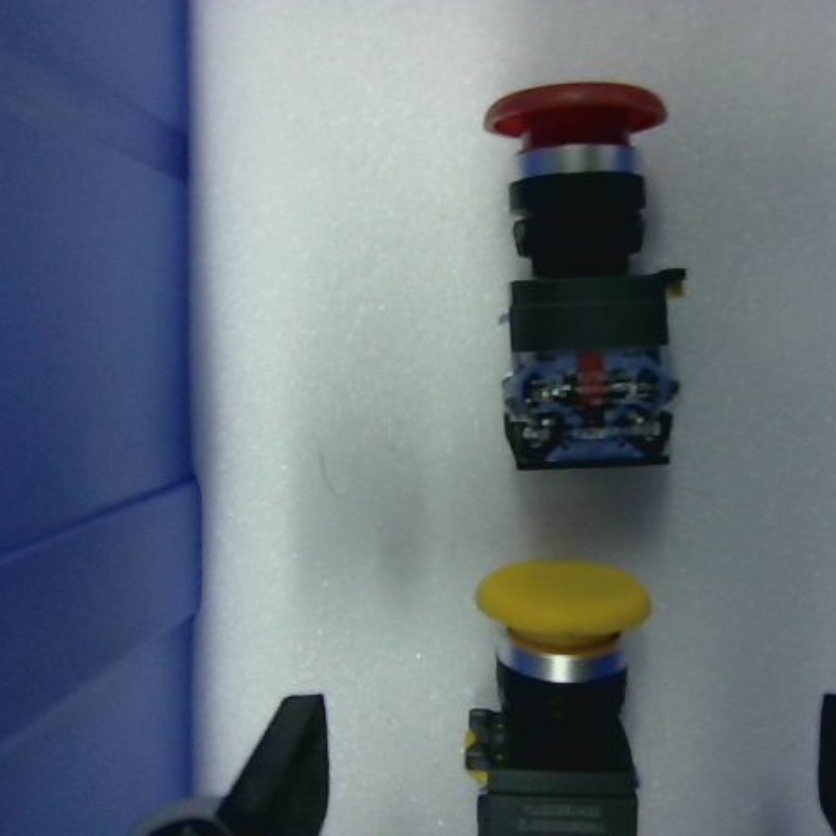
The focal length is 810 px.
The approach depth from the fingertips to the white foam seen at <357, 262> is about 4.4 centimeters.
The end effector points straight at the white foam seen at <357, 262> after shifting 5.1 centimeters left and 9.1 centimeters up.
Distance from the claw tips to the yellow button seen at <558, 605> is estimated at 2.4 centimeters.
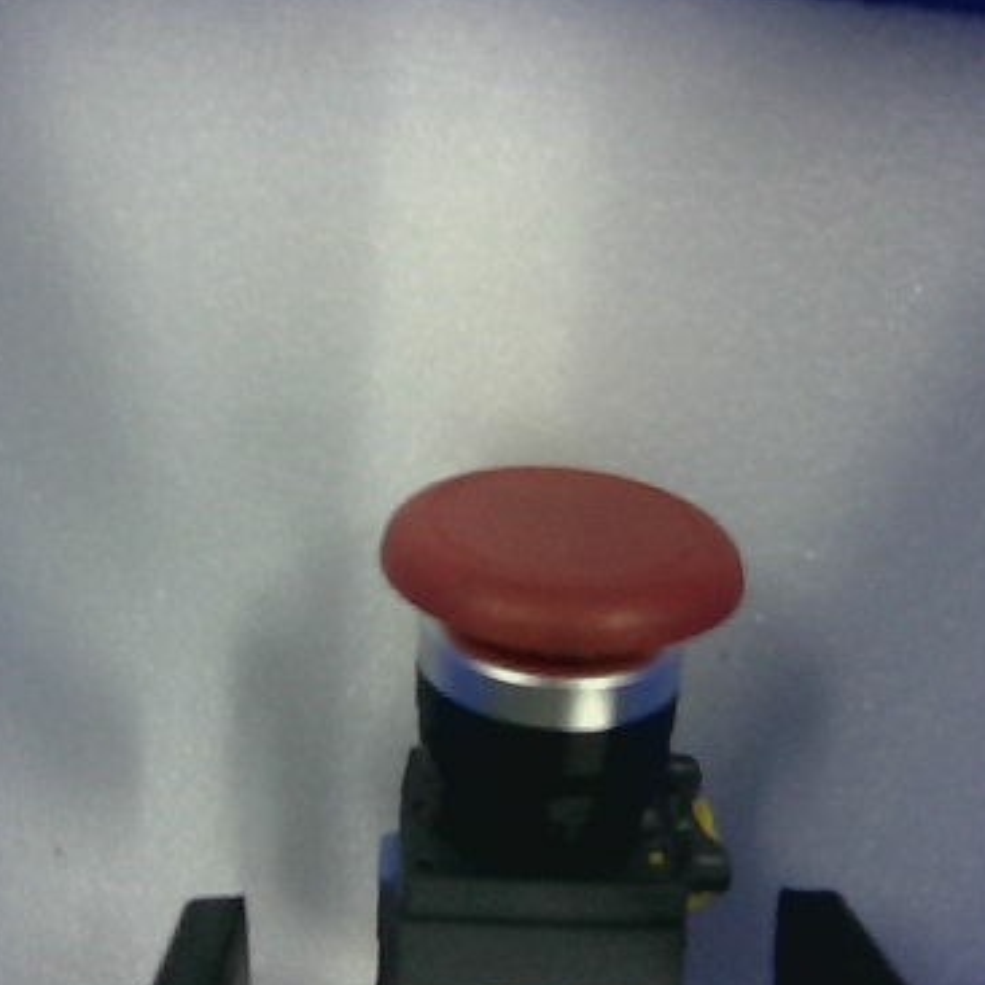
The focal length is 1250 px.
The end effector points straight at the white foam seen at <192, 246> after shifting 3.9 centimeters left and 8.9 centimeters up.
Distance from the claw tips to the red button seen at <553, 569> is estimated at 6.0 centimeters.
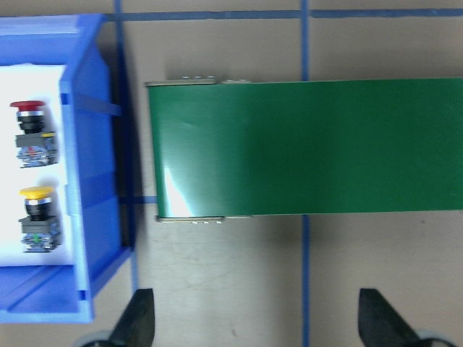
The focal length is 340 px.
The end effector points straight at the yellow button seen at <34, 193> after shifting 25.3 centimeters left and 0.8 centimeters up.
